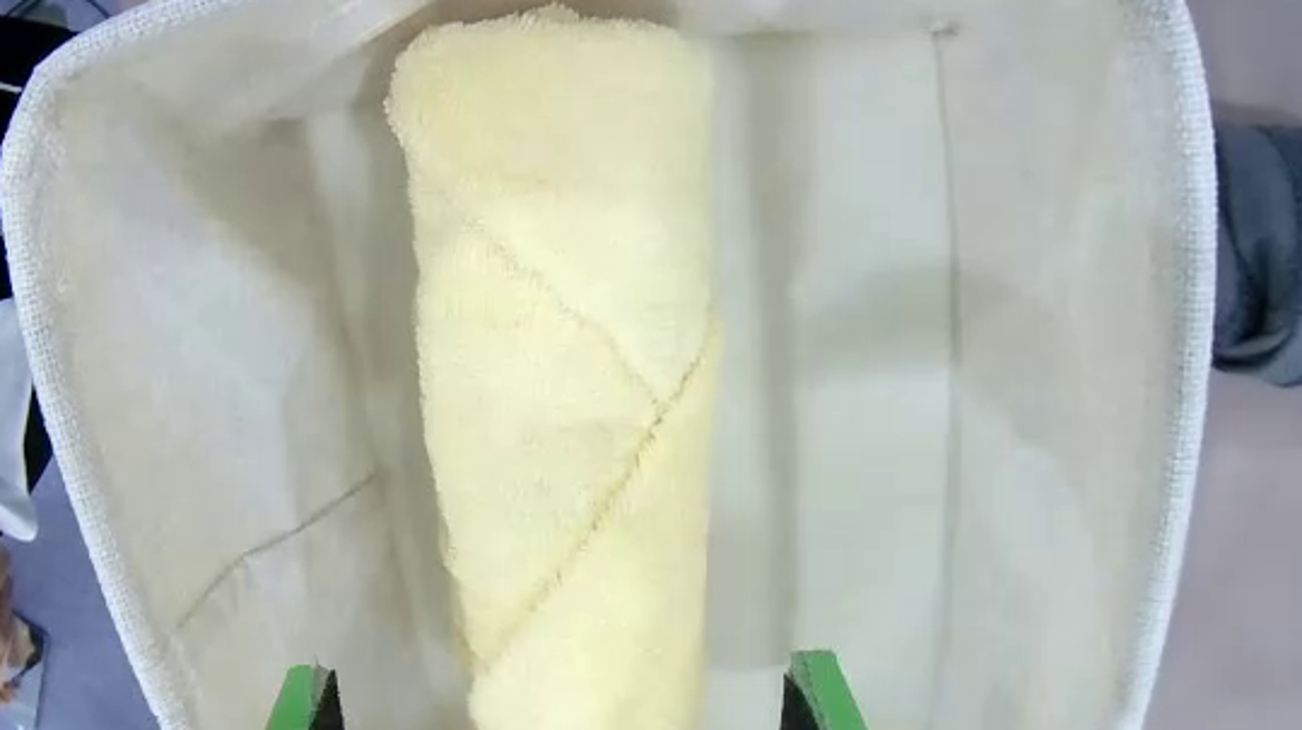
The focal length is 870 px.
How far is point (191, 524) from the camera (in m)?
0.196
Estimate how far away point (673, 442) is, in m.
0.220
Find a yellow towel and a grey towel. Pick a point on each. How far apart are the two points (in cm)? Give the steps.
Yellow towel: pixel (555, 131), depth ≈ 18.7 cm
Grey towel: pixel (1267, 338), depth ≈ 18.0 cm
Gap across the image ≈ 19.9 cm
Depth gap = 18.7 - 18.0 = 0.7 cm
Total distance = √(gap across the image² + depth gap²) = √(19.9² + 0.7²) = 19.9 cm
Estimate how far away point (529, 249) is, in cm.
19.9
